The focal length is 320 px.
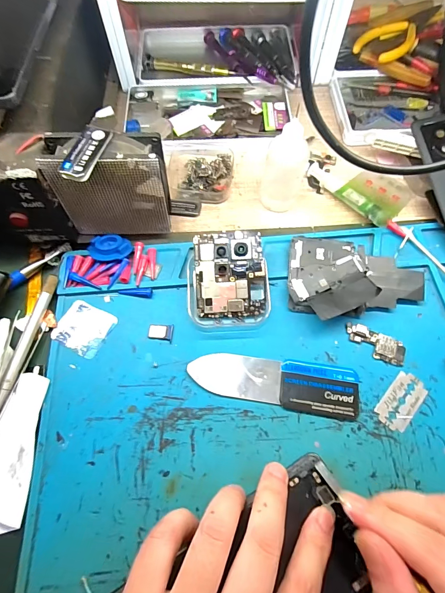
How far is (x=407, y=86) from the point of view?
35.4 centimetres

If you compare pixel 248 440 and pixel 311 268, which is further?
pixel 311 268

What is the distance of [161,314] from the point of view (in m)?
0.256

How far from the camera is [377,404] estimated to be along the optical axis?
9.08 inches

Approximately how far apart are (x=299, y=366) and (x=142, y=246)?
0.521 feet

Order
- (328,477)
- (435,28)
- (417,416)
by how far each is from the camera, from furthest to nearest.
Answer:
(435,28) → (417,416) → (328,477)

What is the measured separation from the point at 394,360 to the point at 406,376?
13 mm

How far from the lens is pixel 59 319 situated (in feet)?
0.834

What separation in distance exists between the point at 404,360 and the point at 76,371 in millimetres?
242

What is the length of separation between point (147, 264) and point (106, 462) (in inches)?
5.82

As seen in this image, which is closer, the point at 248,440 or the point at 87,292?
the point at 248,440

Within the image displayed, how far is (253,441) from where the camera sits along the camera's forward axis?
22.0cm

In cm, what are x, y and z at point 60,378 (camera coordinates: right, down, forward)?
(-11.8, 6.0, 23.5)

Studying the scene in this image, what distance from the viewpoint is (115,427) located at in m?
0.222

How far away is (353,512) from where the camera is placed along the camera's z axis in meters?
0.176

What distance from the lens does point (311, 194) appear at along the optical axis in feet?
1.031

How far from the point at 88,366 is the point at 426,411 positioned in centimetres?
24.3

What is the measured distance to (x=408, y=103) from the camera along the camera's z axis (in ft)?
1.182

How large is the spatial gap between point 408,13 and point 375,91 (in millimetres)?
108

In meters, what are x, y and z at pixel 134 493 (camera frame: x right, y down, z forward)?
(-0.056, 0.125, 0.208)

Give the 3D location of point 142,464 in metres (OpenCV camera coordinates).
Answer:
(-0.053, 0.111, 0.214)

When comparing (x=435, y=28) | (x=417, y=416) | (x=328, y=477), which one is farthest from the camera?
(x=435, y=28)

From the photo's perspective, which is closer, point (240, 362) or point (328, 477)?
point (328, 477)
